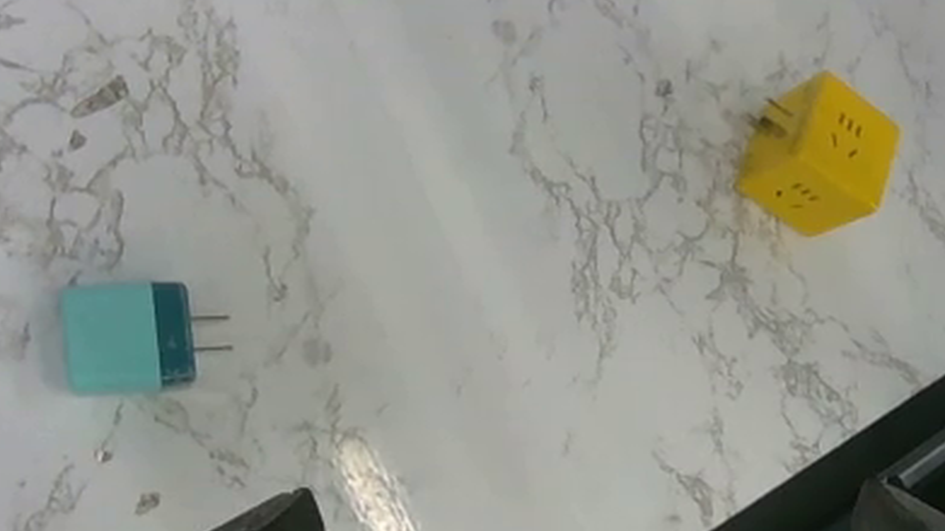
Q1. Which horizontal direction does the blue cube adapter take toward the yellow block @ (x=825, y=148) in this image, right or left?
A1. Right.

Q2. If the yellow block @ (x=825, y=148) were slid to the blue cube adapter, which way would it move in the image, down or up?
A2. Down.

